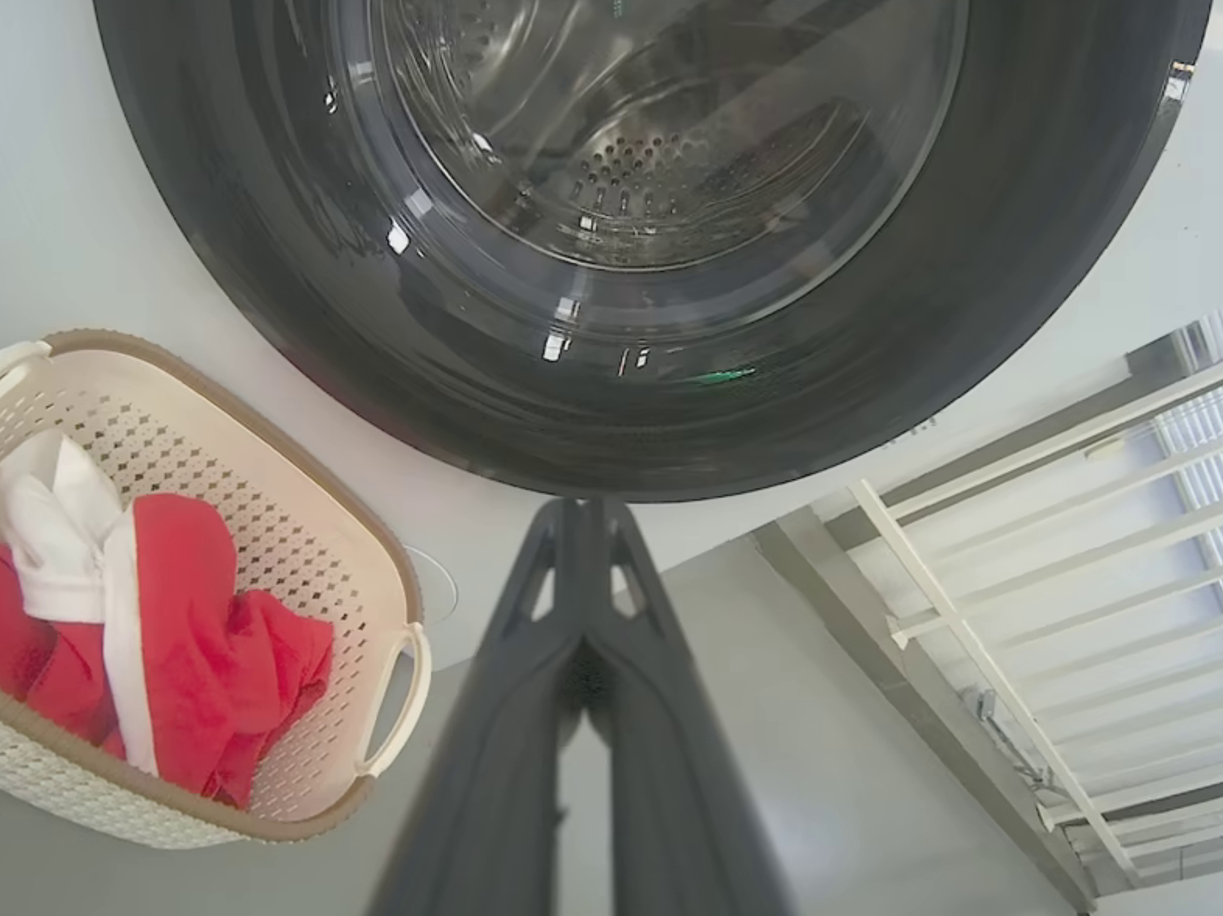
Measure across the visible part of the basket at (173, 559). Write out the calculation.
Physical size ≈ 24.0 cm
Edge pixels: (16, 795), (265, 422)
Apparent size = √((265 − 16)² + (795 − 422)²) = 448 px
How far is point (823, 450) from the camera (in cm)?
43.0
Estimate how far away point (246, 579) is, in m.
0.559
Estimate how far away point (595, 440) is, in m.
0.452
